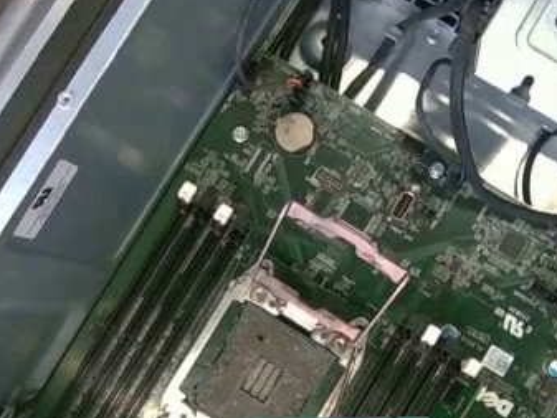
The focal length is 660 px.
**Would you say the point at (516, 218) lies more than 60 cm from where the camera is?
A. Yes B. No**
B

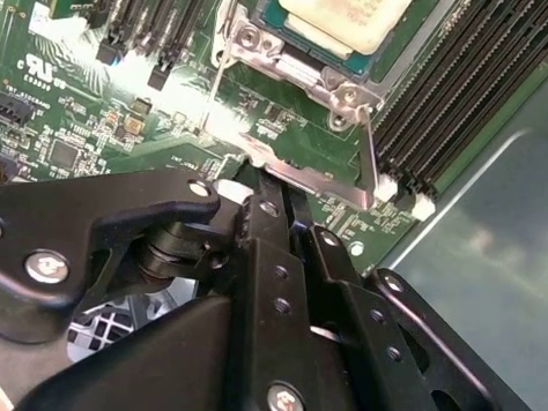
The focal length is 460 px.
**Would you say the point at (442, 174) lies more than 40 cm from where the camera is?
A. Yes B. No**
B

